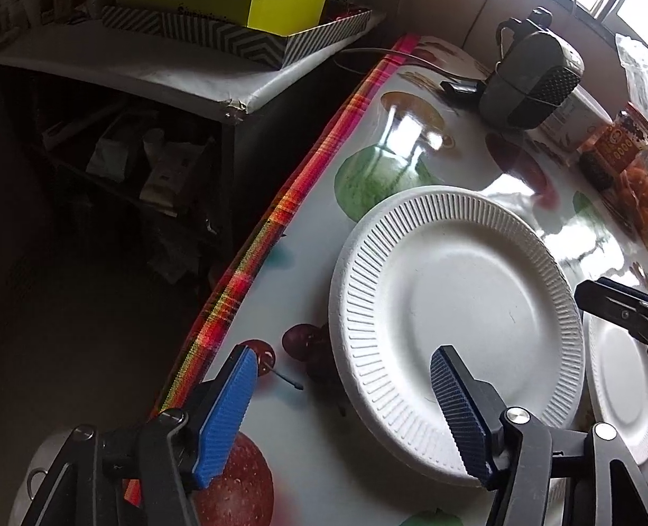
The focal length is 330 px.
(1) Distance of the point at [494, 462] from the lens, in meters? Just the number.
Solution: 0.060
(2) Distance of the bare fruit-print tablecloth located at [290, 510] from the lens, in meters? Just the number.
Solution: 0.109
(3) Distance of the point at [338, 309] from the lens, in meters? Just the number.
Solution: 0.145
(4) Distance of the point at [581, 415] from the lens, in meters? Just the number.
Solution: 0.155
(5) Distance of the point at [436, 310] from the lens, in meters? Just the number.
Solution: 0.167
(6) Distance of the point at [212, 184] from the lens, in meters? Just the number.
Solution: 0.480
